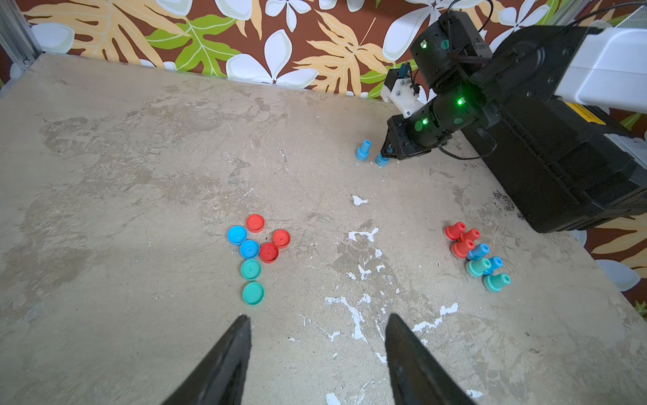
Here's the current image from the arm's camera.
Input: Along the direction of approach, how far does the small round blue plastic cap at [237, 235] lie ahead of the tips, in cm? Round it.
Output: 20
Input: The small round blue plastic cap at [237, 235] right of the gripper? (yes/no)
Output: No
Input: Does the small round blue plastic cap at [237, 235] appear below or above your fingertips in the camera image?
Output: Above
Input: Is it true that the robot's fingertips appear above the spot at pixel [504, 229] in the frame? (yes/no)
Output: No
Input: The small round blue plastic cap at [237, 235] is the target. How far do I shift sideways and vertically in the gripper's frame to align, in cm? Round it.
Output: left: 12; down: 10
